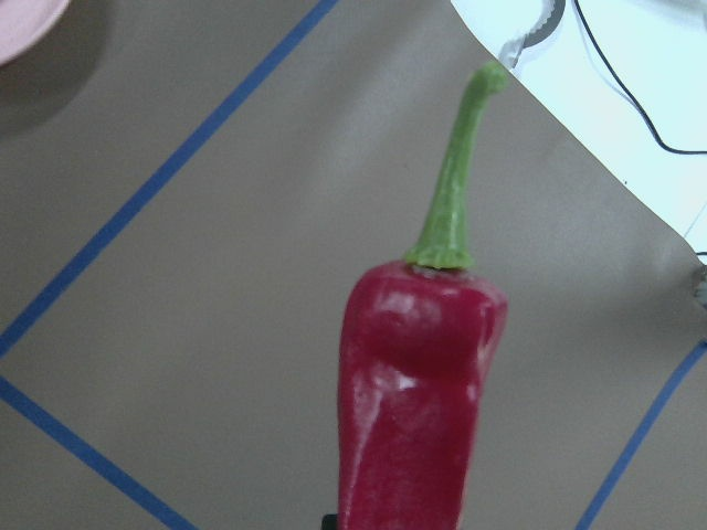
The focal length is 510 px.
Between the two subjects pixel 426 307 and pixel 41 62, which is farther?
pixel 41 62

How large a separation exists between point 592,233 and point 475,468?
20.2cm

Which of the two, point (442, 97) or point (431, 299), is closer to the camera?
point (431, 299)

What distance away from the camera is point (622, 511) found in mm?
396

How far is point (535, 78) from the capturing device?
0.524m

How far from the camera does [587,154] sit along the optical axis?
1.339 feet

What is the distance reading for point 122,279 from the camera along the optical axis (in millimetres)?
332

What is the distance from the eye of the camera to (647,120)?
55.2 centimetres

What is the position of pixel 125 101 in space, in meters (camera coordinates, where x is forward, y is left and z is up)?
(0.338, 0.151, 0.110)

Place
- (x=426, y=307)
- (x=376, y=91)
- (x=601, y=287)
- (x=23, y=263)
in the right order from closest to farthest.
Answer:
(x=426, y=307) < (x=23, y=263) < (x=376, y=91) < (x=601, y=287)

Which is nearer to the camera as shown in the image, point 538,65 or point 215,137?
point 215,137

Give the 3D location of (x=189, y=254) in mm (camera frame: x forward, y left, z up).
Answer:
(341, 109, 8)

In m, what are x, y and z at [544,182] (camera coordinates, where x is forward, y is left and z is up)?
(0.398, -0.148, 0.066)

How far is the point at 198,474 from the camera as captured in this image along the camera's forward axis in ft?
1.098

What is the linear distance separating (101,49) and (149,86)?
0.126 ft

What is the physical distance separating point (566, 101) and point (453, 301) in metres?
0.488

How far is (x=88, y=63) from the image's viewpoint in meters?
0.335

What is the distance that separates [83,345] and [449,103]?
11.96 inches

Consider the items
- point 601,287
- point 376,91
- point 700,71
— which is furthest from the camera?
point 700,71

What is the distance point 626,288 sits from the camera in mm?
408

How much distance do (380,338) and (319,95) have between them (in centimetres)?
27.9

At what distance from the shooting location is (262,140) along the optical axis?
1.164 feet

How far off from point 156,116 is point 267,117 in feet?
0.241
